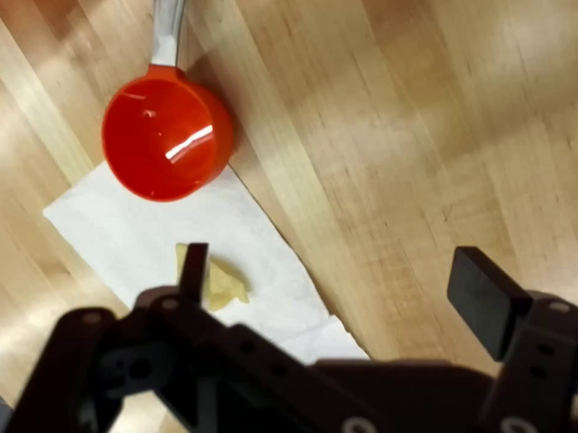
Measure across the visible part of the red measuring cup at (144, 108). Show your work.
True size: about 5.3 cm
Endpoints: (103, 124), (200, 87)
Size in pixels = sqrt((200 - 103)^2 + (124 - 87)^2) = 104 px
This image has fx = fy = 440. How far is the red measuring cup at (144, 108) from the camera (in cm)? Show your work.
Distance from the camera = focal length * true size / size in pixels = 440 * 5.3 / 104 = 22.4 cm
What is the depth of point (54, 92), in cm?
26.8
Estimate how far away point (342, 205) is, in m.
0.244
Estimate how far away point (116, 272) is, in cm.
32.4
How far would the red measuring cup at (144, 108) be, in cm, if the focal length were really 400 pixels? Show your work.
Distance from the camera = focal length * true size / size in pixels = 400 * 5.3 / 104 = 20.4 cm
